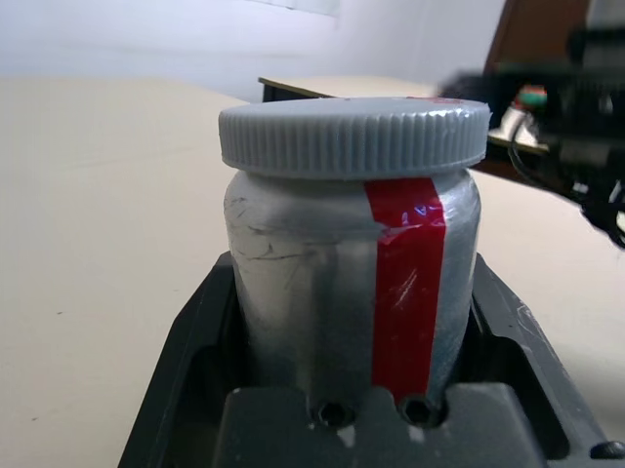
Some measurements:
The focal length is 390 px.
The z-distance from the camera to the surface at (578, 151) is 20 centimeters.
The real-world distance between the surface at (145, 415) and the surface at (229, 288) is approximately 4 centimeters.
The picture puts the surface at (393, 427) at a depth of 6 centimeters.
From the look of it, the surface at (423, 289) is 7 centimeters from the camera.
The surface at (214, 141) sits 59 centimeters from the camera.
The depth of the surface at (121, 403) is 18 centimeters.
